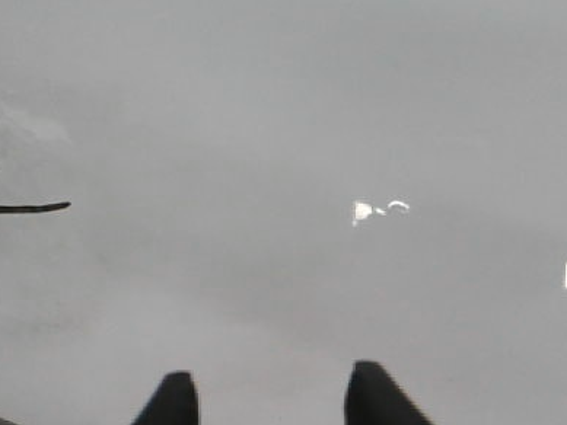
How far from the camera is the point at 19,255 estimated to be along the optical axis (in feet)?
0.94

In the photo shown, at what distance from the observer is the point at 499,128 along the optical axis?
0.781 feet

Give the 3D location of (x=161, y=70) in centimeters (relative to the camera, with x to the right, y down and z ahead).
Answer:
(-4.5, -5.2, 26.4)

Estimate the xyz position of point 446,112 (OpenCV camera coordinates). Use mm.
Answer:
(55, -33, 241)

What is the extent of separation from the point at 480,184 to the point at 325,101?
0.197 feet

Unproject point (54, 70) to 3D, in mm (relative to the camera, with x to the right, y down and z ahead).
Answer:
(-87, -54, 274)

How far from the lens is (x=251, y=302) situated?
0.866 ft

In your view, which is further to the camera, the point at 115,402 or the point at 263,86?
the point at 115,402

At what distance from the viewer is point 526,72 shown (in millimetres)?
234

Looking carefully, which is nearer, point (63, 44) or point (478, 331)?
point (478, 331)

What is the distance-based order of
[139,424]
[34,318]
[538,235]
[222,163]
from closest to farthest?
[139,424]
[538,235]
[222,163]
[34,318]

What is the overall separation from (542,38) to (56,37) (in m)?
0.17

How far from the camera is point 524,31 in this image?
0.23 m

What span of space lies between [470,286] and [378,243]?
3.4cm

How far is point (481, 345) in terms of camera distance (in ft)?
0.81

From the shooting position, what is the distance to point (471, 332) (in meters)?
0.25

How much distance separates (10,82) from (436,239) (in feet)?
0.57

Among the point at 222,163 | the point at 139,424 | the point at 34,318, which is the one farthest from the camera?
the point at 34,318

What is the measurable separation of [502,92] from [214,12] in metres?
0.10

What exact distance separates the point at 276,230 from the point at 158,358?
70mm

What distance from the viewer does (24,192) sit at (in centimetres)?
28.2

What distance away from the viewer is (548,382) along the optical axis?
0.792 feet
